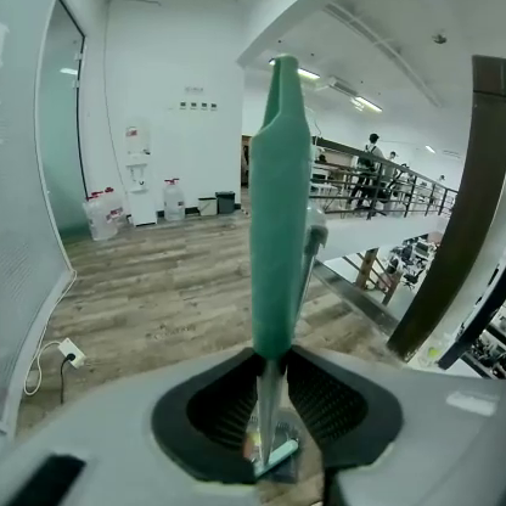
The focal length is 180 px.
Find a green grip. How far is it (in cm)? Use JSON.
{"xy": [274, 315], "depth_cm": 9.4}
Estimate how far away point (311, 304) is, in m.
1.087
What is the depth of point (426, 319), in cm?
62.3
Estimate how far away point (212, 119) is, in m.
2.121
